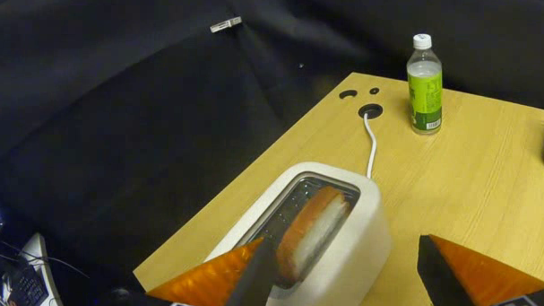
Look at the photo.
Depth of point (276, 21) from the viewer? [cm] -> 80 cm
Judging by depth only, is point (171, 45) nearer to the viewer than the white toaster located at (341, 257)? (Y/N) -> N
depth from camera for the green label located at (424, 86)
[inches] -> 17 in
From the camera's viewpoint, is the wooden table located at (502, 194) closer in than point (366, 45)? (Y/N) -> Y
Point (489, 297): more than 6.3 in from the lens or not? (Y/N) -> N
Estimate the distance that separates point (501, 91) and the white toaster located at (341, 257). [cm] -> 60 cm
